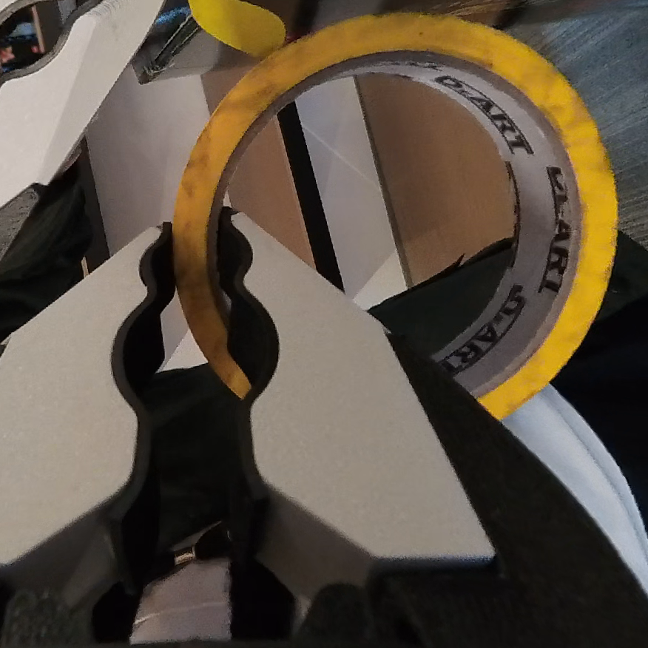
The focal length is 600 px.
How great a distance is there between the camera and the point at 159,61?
0.586 feet

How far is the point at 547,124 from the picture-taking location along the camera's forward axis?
132 millimetres

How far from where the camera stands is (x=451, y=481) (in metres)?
0.079

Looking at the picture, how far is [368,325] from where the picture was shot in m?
0.102

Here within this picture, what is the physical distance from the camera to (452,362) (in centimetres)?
16.2

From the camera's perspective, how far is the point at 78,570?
67mm
